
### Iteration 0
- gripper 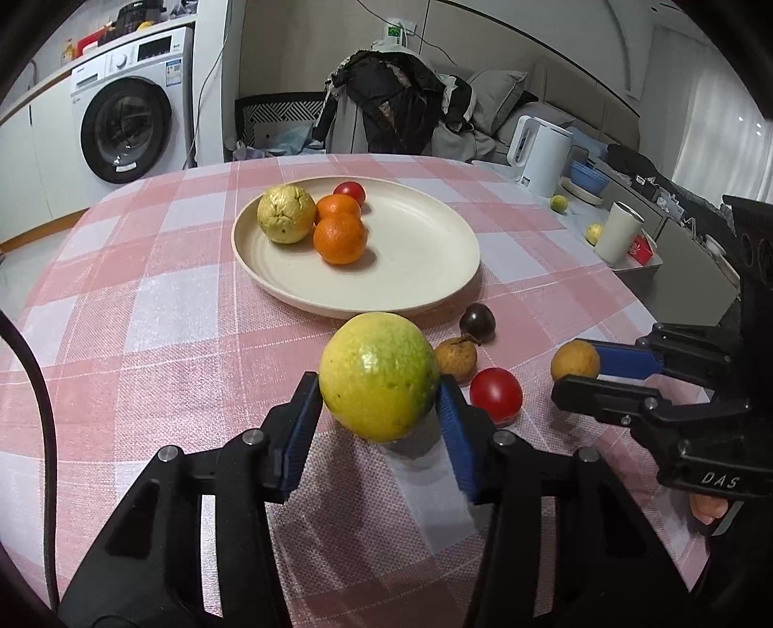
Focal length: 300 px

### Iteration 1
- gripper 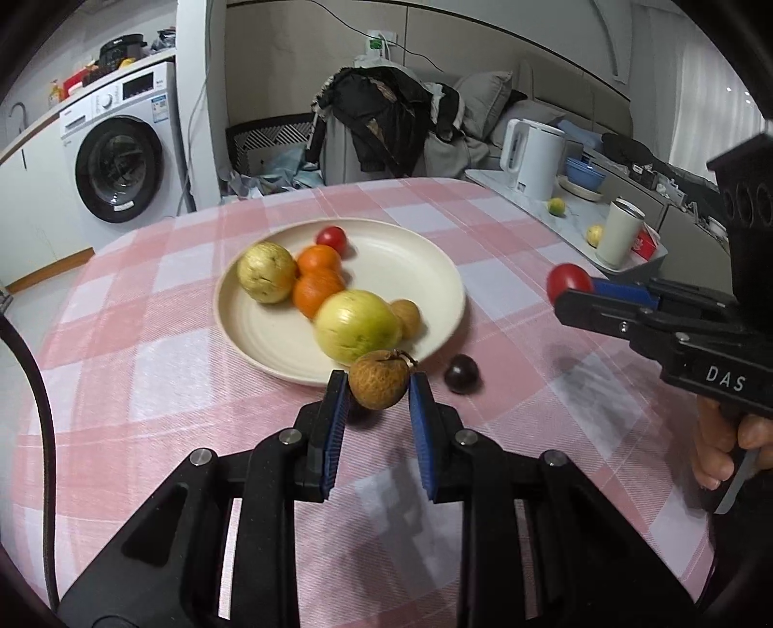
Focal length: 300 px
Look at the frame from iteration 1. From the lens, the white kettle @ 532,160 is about 26.0 inches away.
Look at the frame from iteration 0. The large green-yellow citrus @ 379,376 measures 1.8 inches across.
